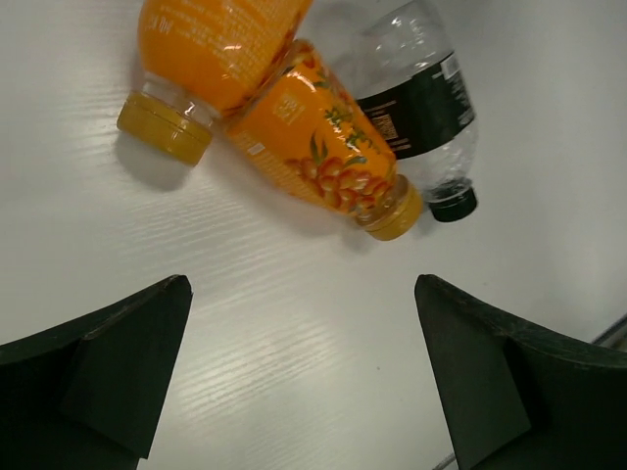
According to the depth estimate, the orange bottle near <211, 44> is 15 cm from the camera.
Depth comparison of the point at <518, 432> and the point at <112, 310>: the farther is the point at <112, 310>.
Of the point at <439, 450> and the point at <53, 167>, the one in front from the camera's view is the point at <53, 167>.
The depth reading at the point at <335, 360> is 24 cm.
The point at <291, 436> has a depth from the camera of 23 cm.
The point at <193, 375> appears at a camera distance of 20 cm.
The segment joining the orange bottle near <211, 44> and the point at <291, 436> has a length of 21 cm.
